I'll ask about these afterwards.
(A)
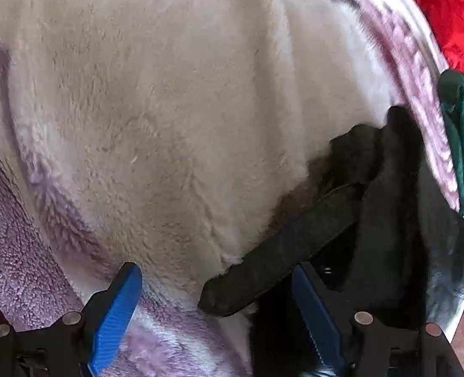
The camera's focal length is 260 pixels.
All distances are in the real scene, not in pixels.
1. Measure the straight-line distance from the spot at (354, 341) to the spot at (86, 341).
8.4 cm
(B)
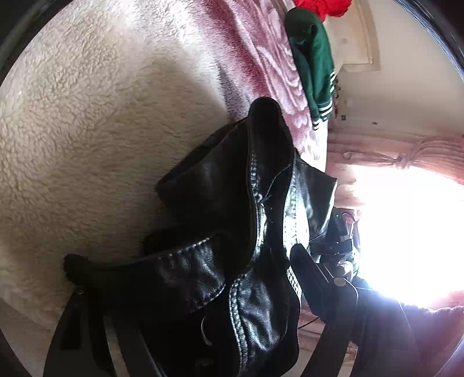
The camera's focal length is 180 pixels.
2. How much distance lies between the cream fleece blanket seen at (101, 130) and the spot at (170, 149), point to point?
5.4 cm
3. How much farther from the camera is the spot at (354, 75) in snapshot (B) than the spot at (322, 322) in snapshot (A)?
101.6 cm
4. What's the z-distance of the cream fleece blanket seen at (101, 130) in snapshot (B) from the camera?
7.9 cm
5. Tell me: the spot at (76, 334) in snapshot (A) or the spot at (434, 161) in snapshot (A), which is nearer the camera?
the spot at (76, 334) in snapshot (A)
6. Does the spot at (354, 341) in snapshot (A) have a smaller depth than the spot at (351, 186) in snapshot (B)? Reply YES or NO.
YES
